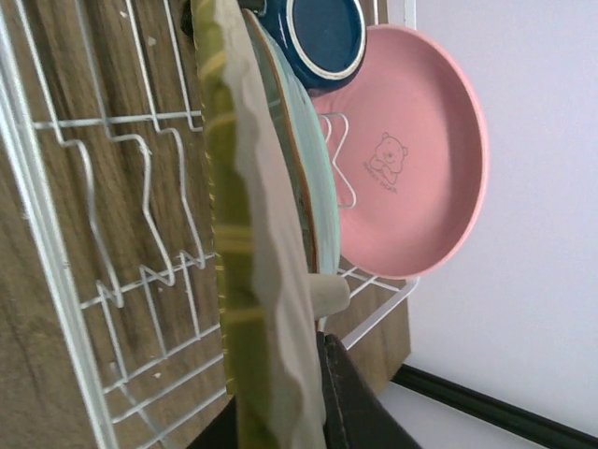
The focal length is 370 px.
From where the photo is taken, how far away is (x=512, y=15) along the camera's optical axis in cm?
41.2

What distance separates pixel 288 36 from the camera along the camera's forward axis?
22.1cm

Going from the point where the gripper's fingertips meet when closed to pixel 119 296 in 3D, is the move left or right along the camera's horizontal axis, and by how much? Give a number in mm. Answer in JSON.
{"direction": "left", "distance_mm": 129}

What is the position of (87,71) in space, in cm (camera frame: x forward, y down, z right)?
(22.9, -9.7, -13.3)

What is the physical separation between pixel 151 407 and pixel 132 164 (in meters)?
0.191

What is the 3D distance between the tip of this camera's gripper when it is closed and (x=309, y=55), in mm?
197

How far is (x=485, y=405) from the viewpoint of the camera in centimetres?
59.2

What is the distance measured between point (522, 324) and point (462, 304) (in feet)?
0.284

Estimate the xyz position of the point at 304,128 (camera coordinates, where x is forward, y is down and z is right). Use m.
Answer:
(0.140, -0.037, 0.003)

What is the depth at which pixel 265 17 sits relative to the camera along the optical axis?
8.71 inches

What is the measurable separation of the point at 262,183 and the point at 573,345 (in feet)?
1.963

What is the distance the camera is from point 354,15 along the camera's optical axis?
25.1 centimetres

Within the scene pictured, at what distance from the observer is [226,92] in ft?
0.210

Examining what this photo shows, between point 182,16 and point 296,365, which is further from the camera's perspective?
point 182,16

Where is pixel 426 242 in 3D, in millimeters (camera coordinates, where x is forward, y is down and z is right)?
(286, 14, 102)

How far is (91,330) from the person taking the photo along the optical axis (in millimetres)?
247

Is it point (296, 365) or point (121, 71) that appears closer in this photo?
point (296, 365)

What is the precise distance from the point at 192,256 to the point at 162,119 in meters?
0.111

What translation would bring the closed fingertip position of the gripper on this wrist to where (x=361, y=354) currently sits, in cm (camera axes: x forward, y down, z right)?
(44.2, 15.8, 9.3)

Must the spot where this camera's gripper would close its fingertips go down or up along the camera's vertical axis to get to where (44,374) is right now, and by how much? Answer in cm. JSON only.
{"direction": "down", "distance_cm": 6.1}

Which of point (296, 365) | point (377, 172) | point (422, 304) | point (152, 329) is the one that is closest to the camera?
point (296, 365)

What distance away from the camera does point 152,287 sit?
278mm

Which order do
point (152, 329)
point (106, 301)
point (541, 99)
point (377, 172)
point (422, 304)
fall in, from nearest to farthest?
point (106, 301) → point (152, 329) → point (377, 172) → point (541, 99) → point (422, 304)

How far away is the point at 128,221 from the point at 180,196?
4.5cm

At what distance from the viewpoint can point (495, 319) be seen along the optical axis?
55.1 cm

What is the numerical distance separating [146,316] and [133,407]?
7.0 centimetres

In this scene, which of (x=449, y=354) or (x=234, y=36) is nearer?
(x=234, y=36)
